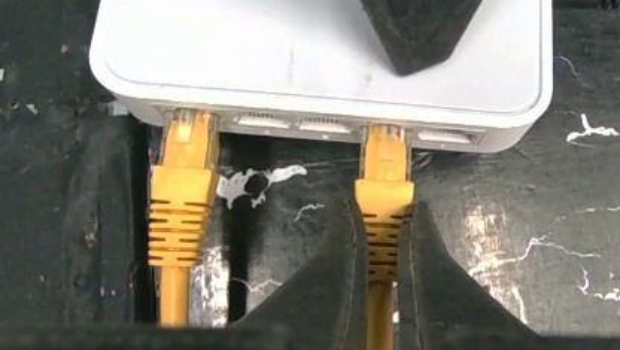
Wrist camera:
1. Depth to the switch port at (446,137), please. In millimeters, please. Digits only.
147
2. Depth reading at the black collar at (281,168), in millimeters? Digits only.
No black collar visible.
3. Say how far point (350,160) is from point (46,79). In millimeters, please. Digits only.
95
